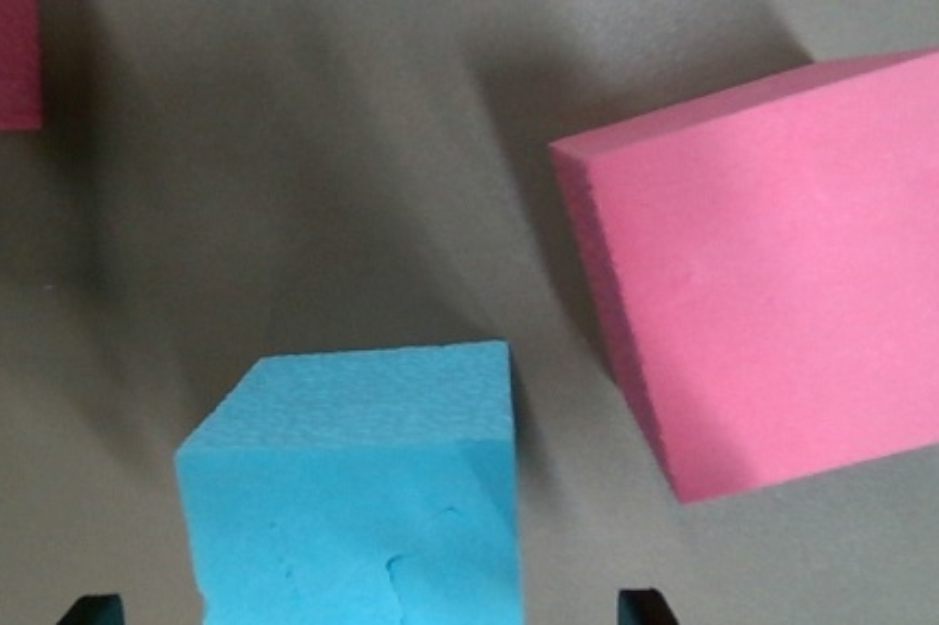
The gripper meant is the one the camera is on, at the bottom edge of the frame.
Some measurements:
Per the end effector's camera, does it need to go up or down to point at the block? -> To aim directly at the block, the end effector must shift, in its own camera frame, up.
